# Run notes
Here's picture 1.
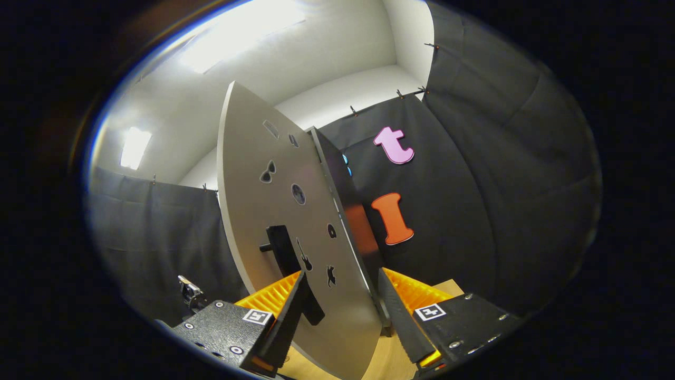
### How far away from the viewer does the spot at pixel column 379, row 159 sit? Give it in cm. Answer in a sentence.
That's 93cm.

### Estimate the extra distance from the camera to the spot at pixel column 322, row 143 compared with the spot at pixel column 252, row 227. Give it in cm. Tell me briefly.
Something like 37cm.

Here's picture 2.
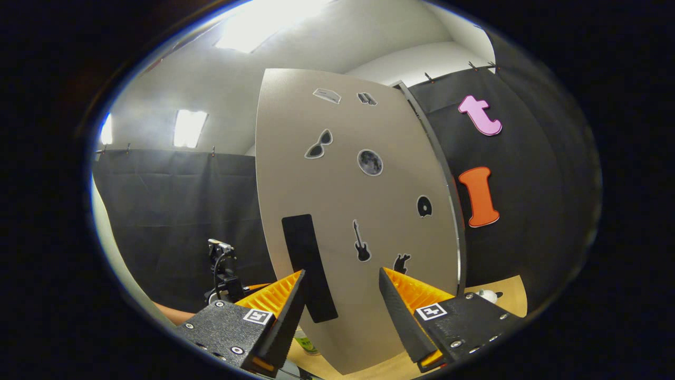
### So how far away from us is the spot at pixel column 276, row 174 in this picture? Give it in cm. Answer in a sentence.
That's 17cm.

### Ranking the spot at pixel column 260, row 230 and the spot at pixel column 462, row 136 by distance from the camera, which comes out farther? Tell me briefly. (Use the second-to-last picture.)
Probably the spot at pixel column 462, row 136.

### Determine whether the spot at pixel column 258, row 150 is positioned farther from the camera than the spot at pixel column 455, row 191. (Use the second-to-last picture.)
Nope.

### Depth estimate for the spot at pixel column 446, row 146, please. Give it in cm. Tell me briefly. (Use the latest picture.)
67cm or so.

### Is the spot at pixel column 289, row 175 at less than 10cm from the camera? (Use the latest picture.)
Nope.

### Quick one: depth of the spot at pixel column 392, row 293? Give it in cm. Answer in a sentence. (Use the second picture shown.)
It's about 10cm away.

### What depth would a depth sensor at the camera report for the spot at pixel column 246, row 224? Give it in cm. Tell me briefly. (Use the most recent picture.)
Close to 98cm.

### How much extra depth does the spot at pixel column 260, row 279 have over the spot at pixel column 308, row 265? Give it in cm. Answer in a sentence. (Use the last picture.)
The spot at pixel column 260, row 279 sits 77cm further back.

